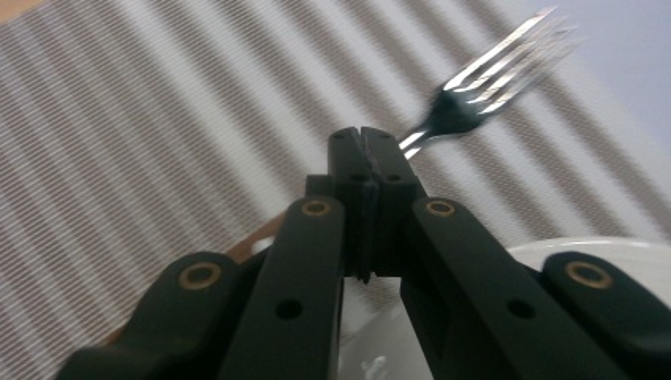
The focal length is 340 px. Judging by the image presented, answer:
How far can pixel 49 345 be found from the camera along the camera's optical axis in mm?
119

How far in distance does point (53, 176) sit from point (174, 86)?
57 millimetres

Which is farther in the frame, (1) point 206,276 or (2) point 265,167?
(2) point 265,167

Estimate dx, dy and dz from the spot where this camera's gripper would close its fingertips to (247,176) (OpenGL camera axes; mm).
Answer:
(-39, 1, -27)

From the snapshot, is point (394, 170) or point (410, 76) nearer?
point (394, 170)

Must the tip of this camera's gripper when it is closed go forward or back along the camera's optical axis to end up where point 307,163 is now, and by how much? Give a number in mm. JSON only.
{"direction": "forward", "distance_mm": 29}

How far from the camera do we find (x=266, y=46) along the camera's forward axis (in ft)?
0.475

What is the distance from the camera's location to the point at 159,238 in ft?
0.420

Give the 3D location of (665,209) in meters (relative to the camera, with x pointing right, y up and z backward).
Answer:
(0.137, -0.008, -0.142)

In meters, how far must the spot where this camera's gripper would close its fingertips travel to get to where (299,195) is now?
0.034

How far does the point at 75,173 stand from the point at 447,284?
5.49 inches

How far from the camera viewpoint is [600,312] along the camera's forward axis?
55mm

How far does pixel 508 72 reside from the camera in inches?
5.79

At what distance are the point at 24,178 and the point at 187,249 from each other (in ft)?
0.222

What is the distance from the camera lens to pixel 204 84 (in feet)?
0.460

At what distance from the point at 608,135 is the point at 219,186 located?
16.4cm

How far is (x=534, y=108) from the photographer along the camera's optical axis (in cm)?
14.6

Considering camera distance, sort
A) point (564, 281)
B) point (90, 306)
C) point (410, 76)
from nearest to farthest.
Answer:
point (564, 281) < point (90, 306) < point (410, 76)

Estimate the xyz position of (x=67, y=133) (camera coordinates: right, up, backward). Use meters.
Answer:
(-0.105, 0.022, -0.133)

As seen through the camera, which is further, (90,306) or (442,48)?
(442,48)

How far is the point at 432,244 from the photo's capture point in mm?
69

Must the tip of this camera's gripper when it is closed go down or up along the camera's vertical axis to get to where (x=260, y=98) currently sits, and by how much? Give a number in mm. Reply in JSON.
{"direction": "up", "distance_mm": 33}

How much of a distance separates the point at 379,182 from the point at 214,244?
2.93 inches

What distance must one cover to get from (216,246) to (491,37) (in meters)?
0.146

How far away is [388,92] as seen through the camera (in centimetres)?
14.4

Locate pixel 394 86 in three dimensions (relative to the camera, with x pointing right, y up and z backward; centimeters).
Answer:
(2.5, 4.4, -14.5)

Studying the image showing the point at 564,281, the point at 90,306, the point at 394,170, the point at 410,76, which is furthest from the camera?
the point at 410,76
